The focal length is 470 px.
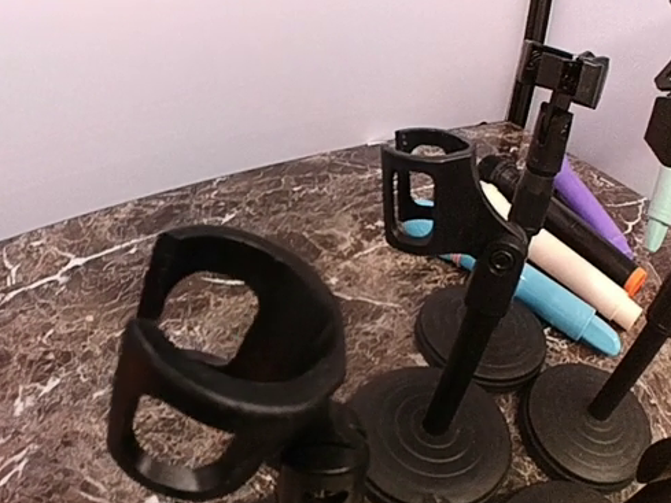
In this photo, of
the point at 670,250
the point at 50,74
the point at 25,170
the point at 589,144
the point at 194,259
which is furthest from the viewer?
the point at 589,144

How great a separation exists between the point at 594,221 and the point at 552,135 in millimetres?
300

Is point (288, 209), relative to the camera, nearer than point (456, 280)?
No

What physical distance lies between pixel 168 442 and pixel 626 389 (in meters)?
0.30

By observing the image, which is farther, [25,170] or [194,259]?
[25,170]

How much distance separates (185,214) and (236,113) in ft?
0.51

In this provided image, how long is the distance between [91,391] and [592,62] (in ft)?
1.24

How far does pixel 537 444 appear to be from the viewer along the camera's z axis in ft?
0.90

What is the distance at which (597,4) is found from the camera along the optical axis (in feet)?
2.16

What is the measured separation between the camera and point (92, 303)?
0.36 m

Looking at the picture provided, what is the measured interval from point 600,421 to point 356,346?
0.623 feet

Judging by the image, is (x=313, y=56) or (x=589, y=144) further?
(x=589, y=144)

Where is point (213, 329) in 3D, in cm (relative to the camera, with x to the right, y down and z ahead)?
(-9.4, 6.0, 35.2)

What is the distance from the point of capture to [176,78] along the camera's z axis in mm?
484

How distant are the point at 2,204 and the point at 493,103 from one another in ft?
2.64

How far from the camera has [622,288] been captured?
1.364ft

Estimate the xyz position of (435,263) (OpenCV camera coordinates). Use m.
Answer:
(0.095, 0.011, 0.442)

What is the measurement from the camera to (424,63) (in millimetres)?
682

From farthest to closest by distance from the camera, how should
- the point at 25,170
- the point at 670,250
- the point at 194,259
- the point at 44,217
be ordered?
the point at 670,250
the point at 44,217
the point at 25,170
the point at 194,259

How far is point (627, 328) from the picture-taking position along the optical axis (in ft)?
1.23

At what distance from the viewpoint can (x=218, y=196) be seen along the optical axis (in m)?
0.51

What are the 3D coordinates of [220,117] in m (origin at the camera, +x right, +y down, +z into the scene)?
(-0.137, -0.164, 0.543)

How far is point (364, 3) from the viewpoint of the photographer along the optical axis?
56.8 cm
